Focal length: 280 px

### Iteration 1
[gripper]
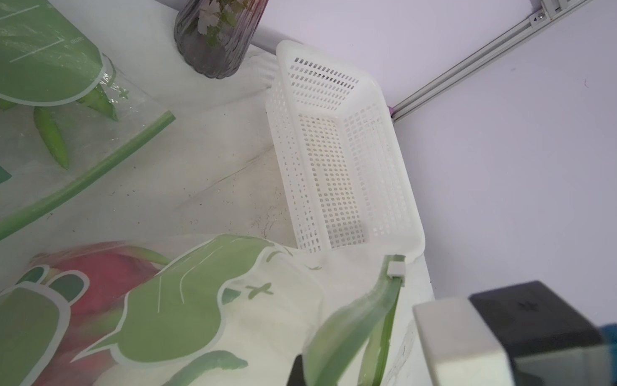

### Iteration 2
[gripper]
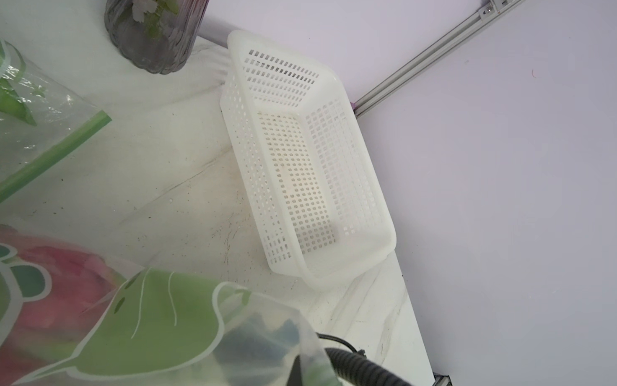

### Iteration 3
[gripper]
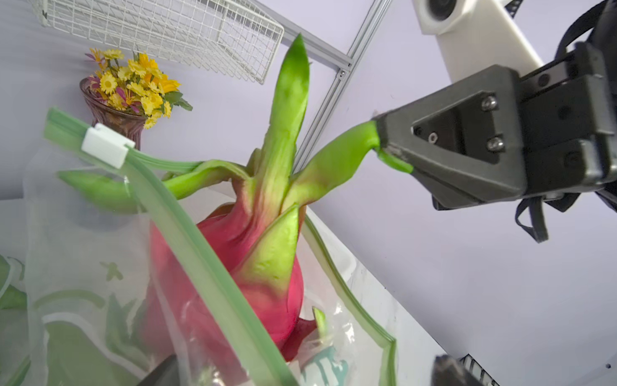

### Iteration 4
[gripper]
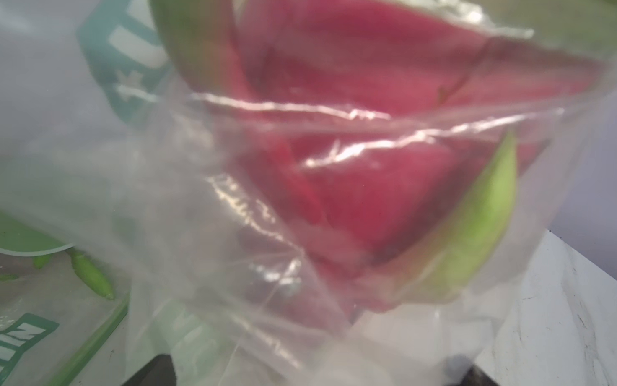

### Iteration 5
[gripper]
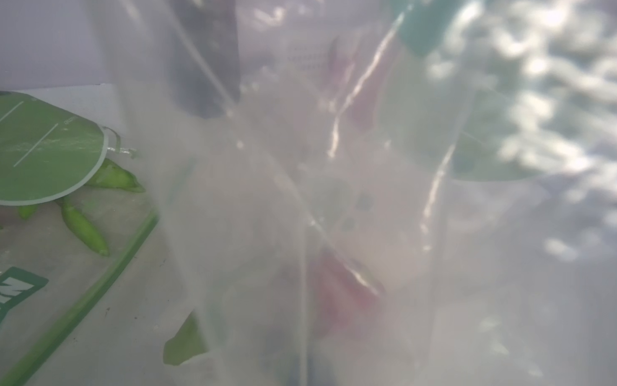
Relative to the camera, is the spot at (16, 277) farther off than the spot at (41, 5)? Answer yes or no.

no

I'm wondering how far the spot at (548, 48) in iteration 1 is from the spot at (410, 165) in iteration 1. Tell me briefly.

About 0.376 m.

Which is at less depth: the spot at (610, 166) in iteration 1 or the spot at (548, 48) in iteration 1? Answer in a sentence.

It's the spot at (610, 166) in iteration 1.

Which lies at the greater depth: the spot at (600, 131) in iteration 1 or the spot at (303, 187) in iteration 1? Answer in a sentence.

The farther one is the spot at (600, 131) in iteration 1.

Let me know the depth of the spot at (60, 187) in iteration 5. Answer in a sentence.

I'd say 0.241 m.

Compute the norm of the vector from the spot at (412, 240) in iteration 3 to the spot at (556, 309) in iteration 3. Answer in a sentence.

That's roughly 0.343 m.

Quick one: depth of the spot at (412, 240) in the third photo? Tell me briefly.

Depth: 0.787 m.

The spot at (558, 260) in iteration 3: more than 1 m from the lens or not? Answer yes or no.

no

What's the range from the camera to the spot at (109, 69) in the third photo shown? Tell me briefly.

Depth: 0.395 m.

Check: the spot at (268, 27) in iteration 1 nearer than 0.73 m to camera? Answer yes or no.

yes

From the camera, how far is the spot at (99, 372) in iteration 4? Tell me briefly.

Maybe 0.236 m.

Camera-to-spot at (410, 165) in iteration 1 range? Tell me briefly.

Looks like 0.839 m.

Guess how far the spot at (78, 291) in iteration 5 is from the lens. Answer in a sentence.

The spot at (78, 291) in iteration 5 sits about 0.241 m away.

